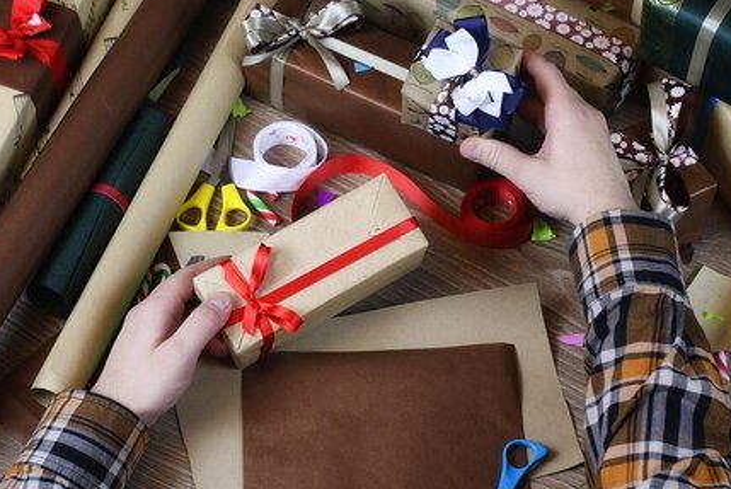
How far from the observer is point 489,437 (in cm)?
122

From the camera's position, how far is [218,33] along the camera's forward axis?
4.87 ft

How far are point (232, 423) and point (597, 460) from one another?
372mm

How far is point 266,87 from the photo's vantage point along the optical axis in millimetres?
1390

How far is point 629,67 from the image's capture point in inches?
52.8

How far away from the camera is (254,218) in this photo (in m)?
1.36

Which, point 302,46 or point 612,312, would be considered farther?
point 302,46

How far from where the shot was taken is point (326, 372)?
125 centimetres

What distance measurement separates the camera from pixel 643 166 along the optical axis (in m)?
1.28

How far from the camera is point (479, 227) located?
1.31 metres

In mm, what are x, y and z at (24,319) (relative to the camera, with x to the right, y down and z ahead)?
(-379, 83, 1311)

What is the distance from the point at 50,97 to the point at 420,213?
1.48 feet

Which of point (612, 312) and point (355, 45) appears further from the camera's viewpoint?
point (355, 45)

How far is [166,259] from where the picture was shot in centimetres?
133

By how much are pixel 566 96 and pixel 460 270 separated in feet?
0.74

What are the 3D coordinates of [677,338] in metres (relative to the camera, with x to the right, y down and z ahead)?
(0.29, 0.09, 1.10)

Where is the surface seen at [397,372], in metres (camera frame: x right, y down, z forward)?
(0.03, 0.13, 1.26)

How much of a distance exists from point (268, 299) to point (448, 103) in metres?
0.28

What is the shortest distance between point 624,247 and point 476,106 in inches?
8.6

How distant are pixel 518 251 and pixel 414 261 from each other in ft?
0.46
